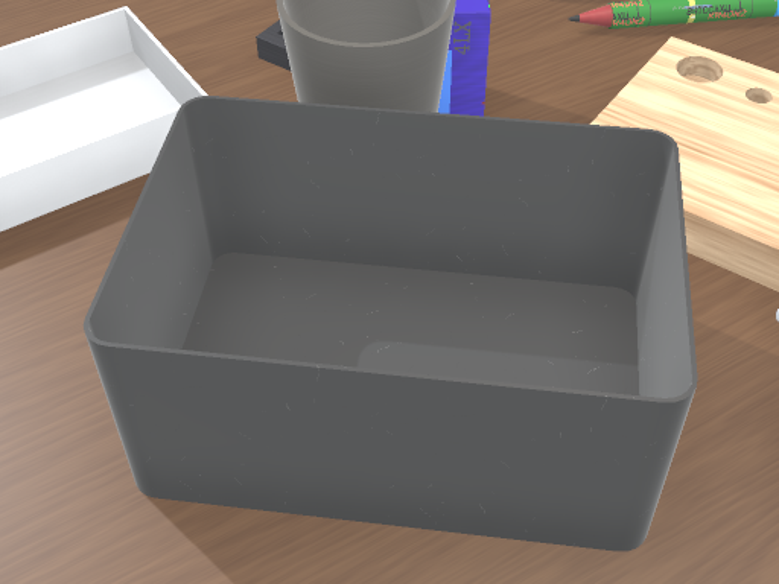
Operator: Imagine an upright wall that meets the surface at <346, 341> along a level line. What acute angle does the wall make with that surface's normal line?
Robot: 0°
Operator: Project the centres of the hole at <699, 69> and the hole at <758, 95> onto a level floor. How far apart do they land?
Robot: 36 millimetres
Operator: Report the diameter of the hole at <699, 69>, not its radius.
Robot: 26 millimetres
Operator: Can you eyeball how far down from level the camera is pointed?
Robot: 47°
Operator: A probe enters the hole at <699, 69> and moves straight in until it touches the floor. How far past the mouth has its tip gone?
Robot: 13 millimetres
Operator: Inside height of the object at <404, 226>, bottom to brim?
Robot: 93 millimetres
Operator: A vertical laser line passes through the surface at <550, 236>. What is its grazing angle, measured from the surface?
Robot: 0°
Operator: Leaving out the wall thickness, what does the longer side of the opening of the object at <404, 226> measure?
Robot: 204 millimetres
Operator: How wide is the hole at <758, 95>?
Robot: 14 millimetres
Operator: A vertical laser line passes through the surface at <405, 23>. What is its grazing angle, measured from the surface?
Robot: 6°
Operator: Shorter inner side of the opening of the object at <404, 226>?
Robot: 138 millimetres
